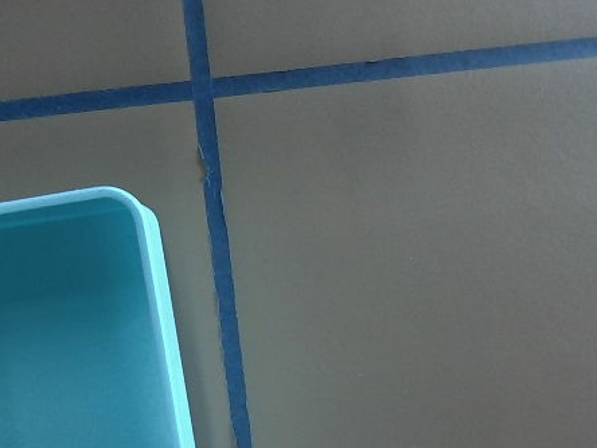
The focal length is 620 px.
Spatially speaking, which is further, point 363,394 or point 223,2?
point 363,394

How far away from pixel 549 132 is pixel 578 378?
0.139 meters

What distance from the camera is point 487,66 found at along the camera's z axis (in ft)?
1.115

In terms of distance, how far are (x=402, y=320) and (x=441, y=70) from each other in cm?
13.6

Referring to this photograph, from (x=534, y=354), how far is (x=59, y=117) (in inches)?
11.35

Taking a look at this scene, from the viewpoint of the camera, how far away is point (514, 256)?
0.349 m

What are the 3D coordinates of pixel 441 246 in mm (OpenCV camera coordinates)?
(78, 13, 344)

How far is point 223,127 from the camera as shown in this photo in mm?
327

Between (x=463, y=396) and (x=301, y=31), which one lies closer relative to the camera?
(x=301, y=31)

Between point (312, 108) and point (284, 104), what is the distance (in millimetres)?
15

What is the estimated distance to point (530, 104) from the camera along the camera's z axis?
344mm

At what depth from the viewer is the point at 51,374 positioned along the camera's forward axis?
12.69 inches

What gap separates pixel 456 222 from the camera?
0.344 m

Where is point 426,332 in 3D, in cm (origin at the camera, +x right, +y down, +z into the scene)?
(7.1, 6.0, 34.7)

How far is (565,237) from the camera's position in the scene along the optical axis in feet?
1.152

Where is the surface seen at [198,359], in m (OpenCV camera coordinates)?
(-0.055, 0.074, 0.334)

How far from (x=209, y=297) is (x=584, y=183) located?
214mm

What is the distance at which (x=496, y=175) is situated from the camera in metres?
0.344

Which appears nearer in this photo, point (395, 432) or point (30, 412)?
point (30, 412)

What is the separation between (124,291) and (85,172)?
6.6cm

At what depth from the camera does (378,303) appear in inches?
13.50
